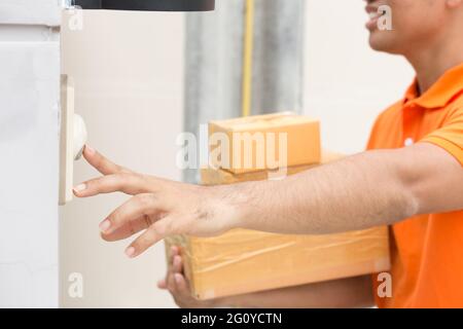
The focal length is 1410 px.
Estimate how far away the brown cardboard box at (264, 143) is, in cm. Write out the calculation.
Endpoints: (208, 149), (320, 136)
Physical size ≈ 15.9 cm
Size in pixels = sqrt((320 - 208)^2 + (149 - 136)^2) = 113 px
Depth = focal length * physical size / size in pixels = 1410 * 15.9 / 113 = 198.4 cm
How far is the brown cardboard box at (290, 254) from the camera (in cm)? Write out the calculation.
Endpoints: (183, 260), (388, 229)
Physical size ≈ 30.5 cm
Size in pixels = sqrt((388 - 183)^2 + (260 - 229)^2) = 207 px
Depth = focal length * physical size / size in pixels = 1410 * 30.5 / 207 = 207.8 cm
